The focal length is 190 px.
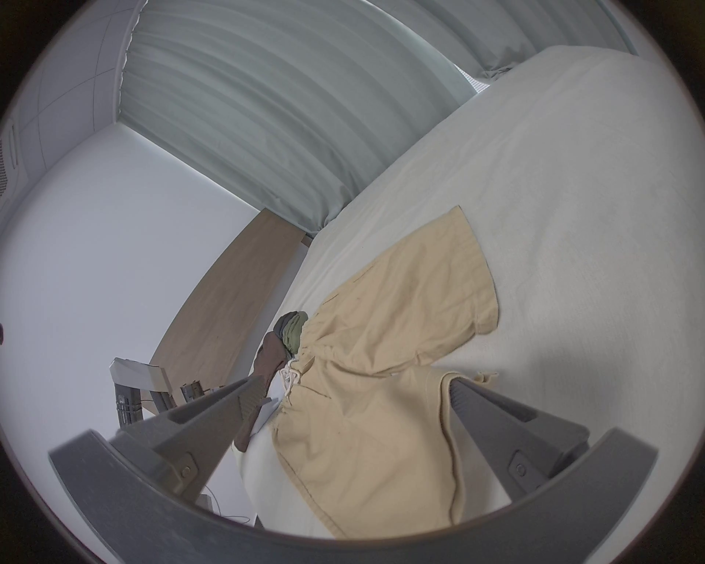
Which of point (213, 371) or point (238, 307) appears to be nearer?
point (213, 371)

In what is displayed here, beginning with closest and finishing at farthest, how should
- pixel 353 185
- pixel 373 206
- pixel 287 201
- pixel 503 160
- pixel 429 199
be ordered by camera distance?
pixel 503 160
pixel 429 199
pixel 373 206
pixel 353 185
pixel 287 201

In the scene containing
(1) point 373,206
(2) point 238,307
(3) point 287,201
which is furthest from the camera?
(3) point 287,201

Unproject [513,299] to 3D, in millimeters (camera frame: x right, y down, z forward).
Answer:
(153, 16, 148)

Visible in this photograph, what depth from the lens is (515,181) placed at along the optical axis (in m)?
0.204

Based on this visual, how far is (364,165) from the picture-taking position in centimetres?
102.2

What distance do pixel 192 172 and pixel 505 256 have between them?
197.4 cm

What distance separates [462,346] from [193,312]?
1164mm

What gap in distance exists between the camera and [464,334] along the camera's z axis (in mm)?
160

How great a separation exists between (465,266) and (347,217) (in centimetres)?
85.5

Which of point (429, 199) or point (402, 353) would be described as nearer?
point (402, 353)

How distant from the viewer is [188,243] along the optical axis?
0.980 m

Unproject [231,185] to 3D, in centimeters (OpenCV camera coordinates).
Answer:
(-92.3, -73.5, 120.6)

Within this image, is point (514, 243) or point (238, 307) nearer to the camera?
point (514, 243)

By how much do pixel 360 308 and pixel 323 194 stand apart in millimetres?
1117

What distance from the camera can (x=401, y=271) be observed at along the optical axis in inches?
11.26

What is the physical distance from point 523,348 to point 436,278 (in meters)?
0.143

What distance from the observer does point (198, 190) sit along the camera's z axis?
1.130 m

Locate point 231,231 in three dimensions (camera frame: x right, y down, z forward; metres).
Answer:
(-0.867, -0.363, 1.195)

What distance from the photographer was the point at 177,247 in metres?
0.926

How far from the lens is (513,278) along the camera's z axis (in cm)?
15.7

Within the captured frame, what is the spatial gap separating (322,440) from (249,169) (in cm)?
153.4

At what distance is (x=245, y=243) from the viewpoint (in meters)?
1.155
